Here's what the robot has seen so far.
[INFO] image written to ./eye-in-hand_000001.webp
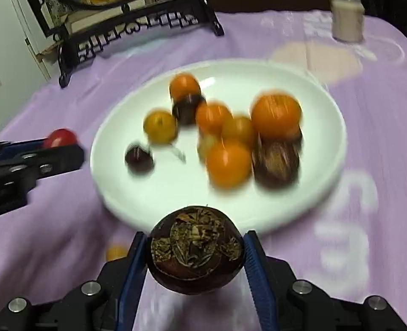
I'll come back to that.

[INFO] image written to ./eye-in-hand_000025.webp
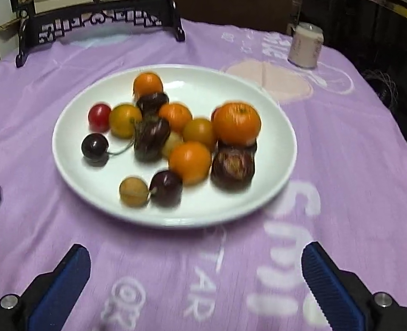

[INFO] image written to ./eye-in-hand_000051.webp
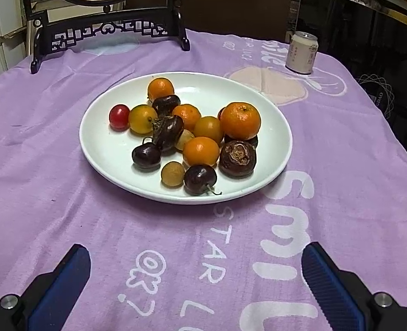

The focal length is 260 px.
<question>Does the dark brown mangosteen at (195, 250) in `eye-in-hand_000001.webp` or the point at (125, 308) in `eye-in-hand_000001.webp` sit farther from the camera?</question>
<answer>the dark brown mangosteen at (195, 250) in `eye-in-hand_000001.webp`</answer>
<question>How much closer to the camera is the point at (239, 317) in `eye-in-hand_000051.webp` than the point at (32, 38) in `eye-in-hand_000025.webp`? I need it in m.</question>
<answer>0.288 m</answer>
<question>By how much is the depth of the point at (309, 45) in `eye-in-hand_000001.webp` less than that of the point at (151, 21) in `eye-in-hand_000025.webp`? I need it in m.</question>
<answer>0.145 m</answer>
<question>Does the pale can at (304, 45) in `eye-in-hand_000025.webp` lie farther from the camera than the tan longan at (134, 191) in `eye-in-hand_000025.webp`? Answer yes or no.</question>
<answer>yes</answer>
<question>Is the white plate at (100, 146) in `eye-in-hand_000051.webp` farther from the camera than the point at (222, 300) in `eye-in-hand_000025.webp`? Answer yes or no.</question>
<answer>yes</answer>
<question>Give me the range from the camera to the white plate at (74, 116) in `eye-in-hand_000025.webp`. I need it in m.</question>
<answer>0.269 m</answer>
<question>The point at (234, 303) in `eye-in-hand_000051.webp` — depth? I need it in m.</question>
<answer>0.188 m</answer>
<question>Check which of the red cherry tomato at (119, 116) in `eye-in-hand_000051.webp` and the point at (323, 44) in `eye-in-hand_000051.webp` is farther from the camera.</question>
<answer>the point at (323, 44) in `eye-in-hand_000051.webp`</answer>
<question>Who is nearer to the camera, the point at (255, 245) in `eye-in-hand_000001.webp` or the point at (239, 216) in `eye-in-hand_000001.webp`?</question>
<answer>the point at (255, 245) in `eye-in-hand_000001.webp`</answer>
